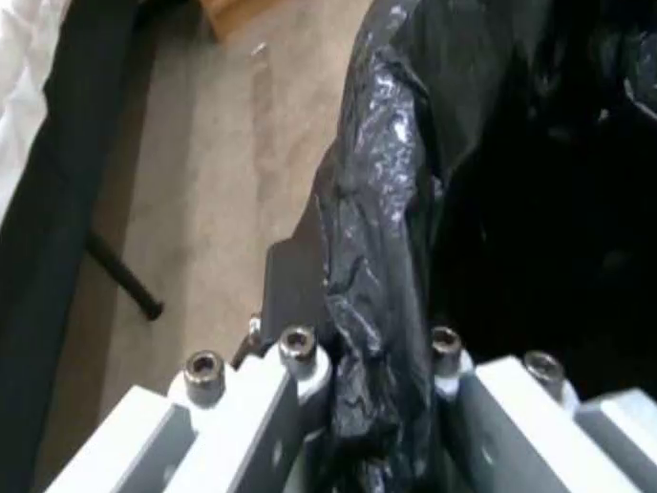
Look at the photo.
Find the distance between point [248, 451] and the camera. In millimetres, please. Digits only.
76
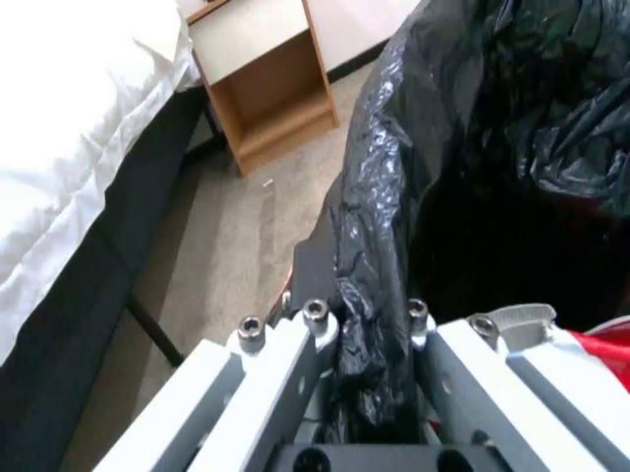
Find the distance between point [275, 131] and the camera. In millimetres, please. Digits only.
1207
